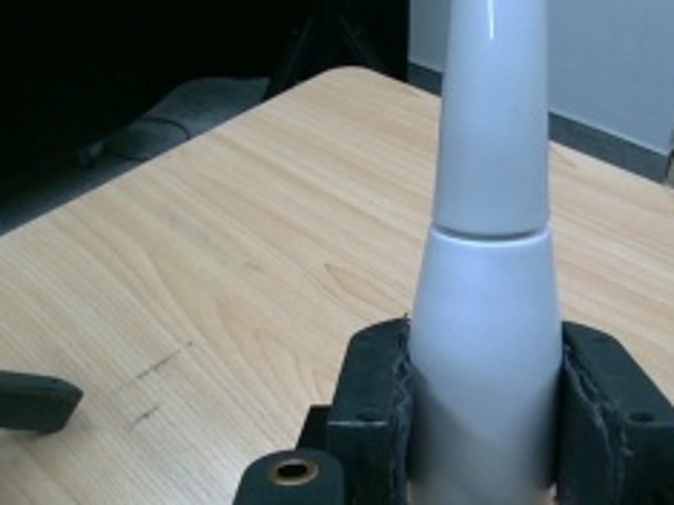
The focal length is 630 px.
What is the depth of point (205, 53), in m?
1.471
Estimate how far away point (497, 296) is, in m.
0.081
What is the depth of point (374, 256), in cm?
33.7
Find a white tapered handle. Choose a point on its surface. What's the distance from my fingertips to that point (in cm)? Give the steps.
Where the fingertips would meet: pixel (475, 368), depth ≈ 11.2 cm
White tapered handle: pixel (489, 276), depth ≈ 8.0 cm
Ahead = object depth - fingertip depth = 8.0 - 11.2 = -3.2 cm
Right of the fingertips ≈ -0.1 cm
Down from the fingertips ≈ -1.4 cm
Distance = √(ahead² + right² + down²) = √((-3.2)² + (-0.1)² + (-1.4)²) = 3.5 cm
